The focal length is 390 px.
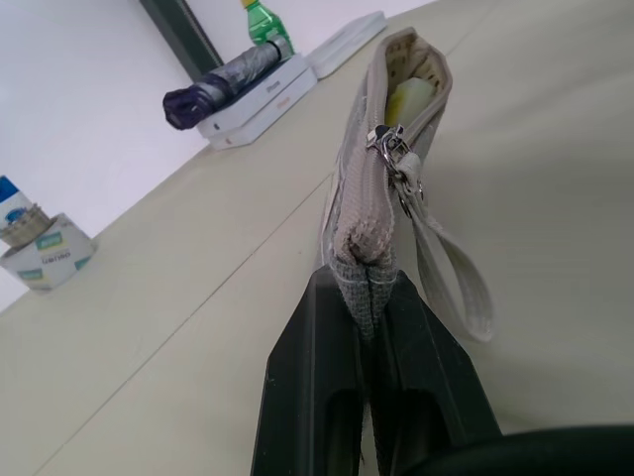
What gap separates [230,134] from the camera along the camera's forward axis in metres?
0.541

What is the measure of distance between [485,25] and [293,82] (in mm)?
269

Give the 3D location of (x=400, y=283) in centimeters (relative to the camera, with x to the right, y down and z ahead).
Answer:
(1.6, 0.8, 7.4)

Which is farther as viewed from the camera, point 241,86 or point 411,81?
point 241,86

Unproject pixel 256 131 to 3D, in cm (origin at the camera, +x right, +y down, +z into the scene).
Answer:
(-8.3, -15.1, 54.1)

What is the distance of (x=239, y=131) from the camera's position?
53.1 centimetres

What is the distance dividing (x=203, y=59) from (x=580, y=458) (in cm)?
98.8

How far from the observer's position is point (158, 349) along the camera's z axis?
0.264 metres

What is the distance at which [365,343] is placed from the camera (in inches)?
2.72

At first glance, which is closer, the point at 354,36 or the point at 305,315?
the point at 305,315

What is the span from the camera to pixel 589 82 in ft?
0.788

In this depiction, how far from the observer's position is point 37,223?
472 mm

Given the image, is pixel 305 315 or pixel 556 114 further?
pixel 556 114

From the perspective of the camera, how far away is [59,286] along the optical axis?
483 mm

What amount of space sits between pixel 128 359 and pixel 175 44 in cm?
81.6

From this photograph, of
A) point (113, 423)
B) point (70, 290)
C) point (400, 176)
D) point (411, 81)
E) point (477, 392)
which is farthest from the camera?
point (70, 290)

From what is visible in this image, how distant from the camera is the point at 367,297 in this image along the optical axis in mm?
69

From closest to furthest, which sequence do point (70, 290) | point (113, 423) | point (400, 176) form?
point (400, 176), point (113, 423), point (70, 290)

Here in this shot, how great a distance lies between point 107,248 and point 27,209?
99 mm

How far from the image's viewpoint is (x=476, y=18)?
468 mm

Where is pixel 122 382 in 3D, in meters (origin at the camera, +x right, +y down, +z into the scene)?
(-0.127, 0.093, 0.254)

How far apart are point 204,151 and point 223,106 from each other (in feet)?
0.358

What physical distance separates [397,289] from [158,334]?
0.819 feet
